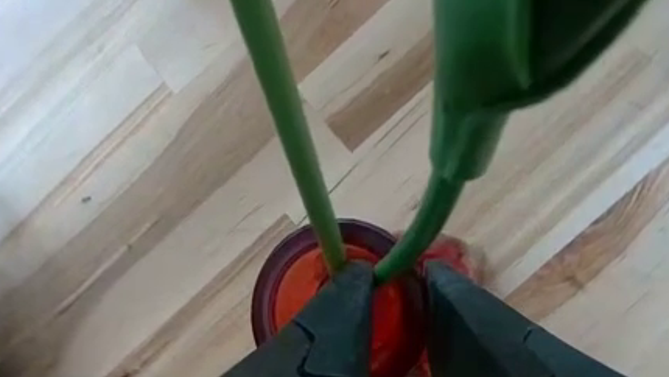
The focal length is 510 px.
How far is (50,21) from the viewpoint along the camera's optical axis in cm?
29.9

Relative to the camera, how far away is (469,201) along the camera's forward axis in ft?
0.668

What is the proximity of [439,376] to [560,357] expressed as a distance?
0.030 metres

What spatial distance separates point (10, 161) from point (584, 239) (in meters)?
0.293

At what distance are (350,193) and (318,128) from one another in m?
0.035

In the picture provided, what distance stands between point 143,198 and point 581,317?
0.203m

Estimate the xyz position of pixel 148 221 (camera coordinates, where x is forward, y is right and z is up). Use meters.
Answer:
(0.249, -0.090, -0.016)

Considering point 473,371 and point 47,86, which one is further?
point 47,86

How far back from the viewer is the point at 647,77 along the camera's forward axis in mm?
192

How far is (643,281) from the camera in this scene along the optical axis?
0.584 ft

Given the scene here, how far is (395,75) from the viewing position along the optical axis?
8.89 inches

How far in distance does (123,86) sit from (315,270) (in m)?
0.208

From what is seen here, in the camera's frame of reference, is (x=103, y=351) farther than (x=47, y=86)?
No

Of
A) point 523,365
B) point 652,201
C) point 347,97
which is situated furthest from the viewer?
point 347,97

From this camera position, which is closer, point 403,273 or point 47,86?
point 403,273

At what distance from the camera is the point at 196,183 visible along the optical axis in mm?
245

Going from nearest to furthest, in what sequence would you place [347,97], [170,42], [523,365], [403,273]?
[523,365] < [403,273] < [347,97] < [170,42]

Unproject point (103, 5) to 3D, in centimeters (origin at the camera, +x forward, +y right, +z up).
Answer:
(28.9, -13.0, 10.3)

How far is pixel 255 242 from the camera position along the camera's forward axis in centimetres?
22.9

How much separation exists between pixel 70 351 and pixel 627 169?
10.31 inches

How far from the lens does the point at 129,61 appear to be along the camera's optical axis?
0.275 m

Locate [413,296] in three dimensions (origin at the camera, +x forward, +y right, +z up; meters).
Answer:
(0.101, 0.016, -0.022)

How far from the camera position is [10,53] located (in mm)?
303
